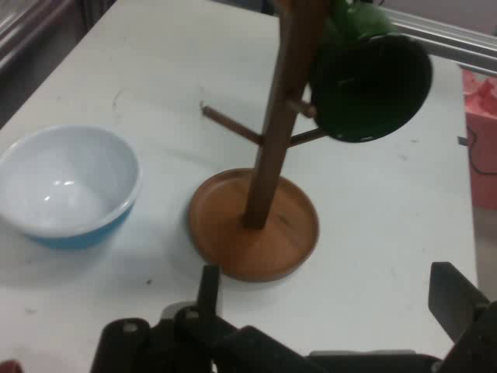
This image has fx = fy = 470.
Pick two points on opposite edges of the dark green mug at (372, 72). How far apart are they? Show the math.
Actual span ≈ 9.2 cm
Edges: (354, 141), (387, 19)
Span in the image = √((387 - 354)² + (141 - 19)²) = 126 px
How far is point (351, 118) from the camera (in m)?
0.378
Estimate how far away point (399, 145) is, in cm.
65.7
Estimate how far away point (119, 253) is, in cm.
49.5
